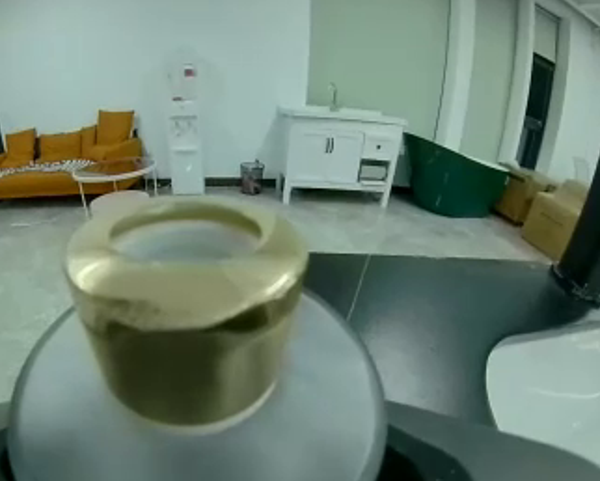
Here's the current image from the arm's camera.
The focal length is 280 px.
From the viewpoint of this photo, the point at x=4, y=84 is 1.67 m away.
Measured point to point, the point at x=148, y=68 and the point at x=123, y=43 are 0.34 m apart.
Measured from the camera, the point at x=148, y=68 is 2.14 m away.
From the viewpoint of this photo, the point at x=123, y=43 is 1.97 m away.
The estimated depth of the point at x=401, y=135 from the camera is 2.51 m.
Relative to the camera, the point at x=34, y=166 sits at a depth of 1.90 m.
